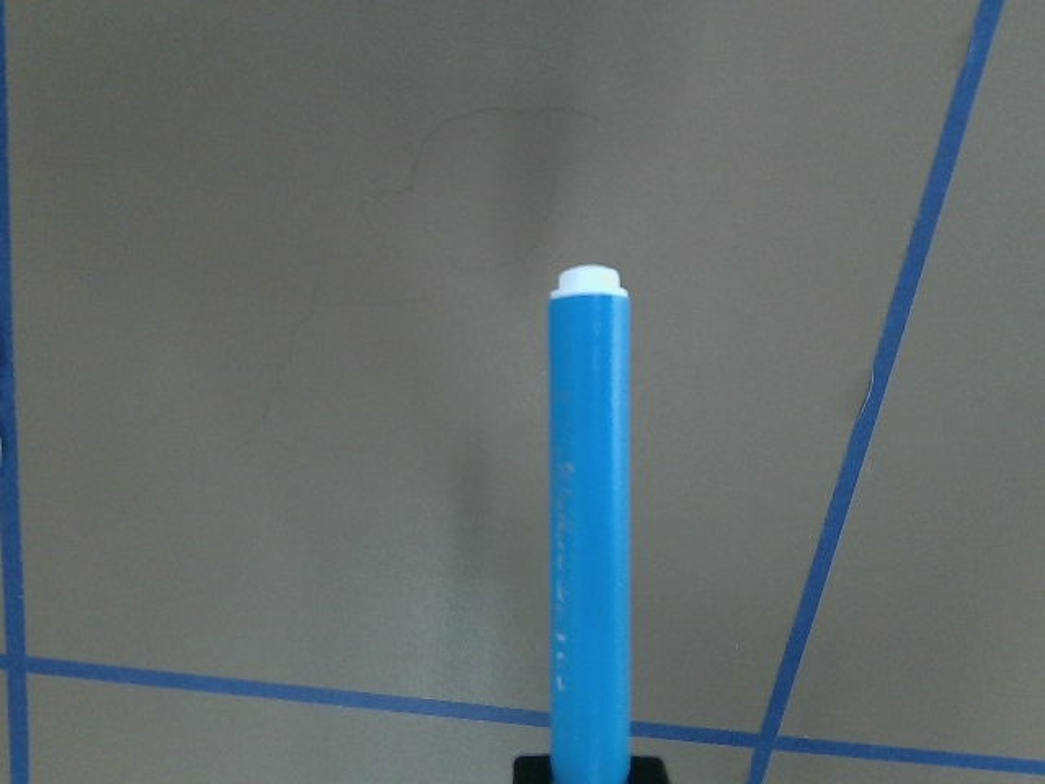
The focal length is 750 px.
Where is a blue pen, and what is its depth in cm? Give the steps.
Location: (590, 309)
Endpoints: (551, 524), (627, 524)
Span in pixels = 627 - 551 = 76 px
Real span ≈ 1.4 cm
Distance = focal length · real span / span in pixels = 750 · 1.4 / 76 = 13.8 cm
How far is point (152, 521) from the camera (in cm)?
36.9
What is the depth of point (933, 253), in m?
0.346
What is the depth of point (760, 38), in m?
0.316
